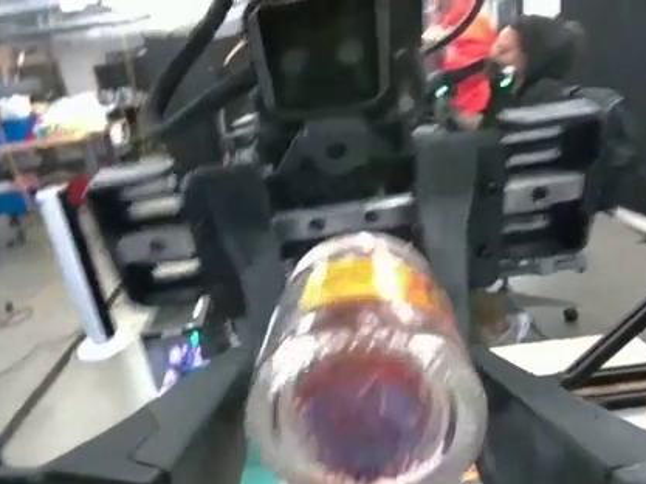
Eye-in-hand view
> How far does the orange label near 357,278 sit from the gripper fingertips?
1.1 inches.
